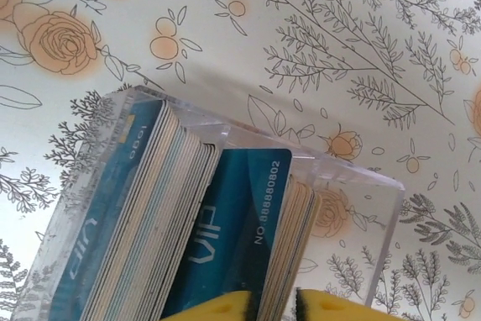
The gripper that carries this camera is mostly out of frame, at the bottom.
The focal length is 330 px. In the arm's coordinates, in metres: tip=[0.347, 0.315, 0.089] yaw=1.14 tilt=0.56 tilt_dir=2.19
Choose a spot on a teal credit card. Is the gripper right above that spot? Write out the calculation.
Teal credit card: pixel (227, 258)
Going straight down, the gripper lands at: (271, 301)
Error right in the image ≈ -0.013 m
Error up in the image ≈ 0.013 m
Image right, in the arm's axes = (cos(yaw), sin(yaw)) = (cos(1.14), sin(1.14)) = (0.418, 0.909)
Image up, in the arm's axes = (-sin(yaw), cos(yaw)) = (-0.909, 0.418)
Move = error right × image right + error up × image up = -0.013 × (0.418, 0.909) + 0.013 × (-0.909, 0.418) = (-0.017, -0.006) m
New position = tip + move = (0.347, 0.315) + (-0.017, -0.006) = (0.330, 0.309) m
Distance to move = √((-0.017)² + (-0.006)²) = 0.018 m
Lined up (within 0.02 m)? 0.018 < 0.02, so yes
